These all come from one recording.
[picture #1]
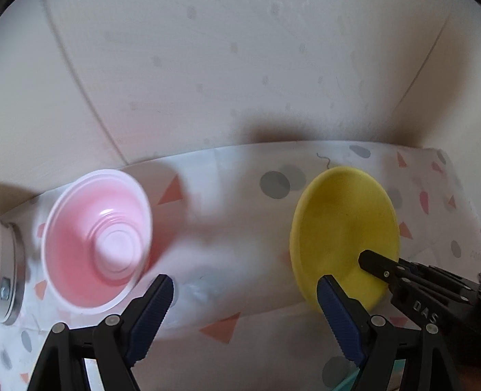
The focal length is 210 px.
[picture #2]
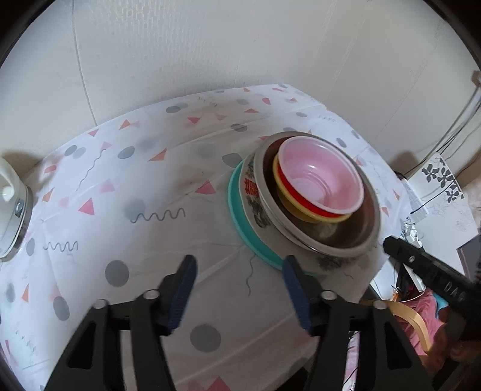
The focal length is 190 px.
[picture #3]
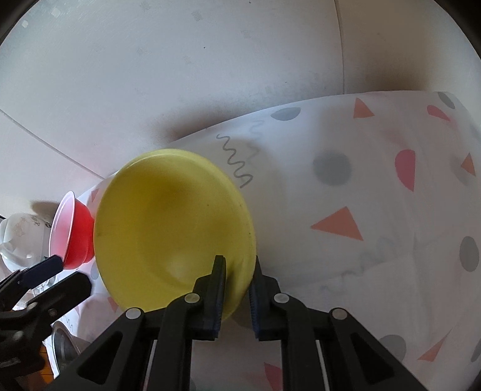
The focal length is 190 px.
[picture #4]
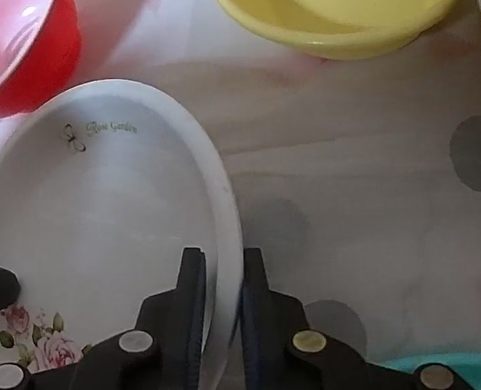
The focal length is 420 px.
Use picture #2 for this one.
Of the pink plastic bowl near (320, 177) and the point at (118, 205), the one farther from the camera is the pink plastic bowl near (320, 177).
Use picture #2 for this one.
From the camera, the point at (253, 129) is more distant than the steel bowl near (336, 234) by 9.6 cm.
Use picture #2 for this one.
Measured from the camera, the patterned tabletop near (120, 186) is 21.0 cm away.
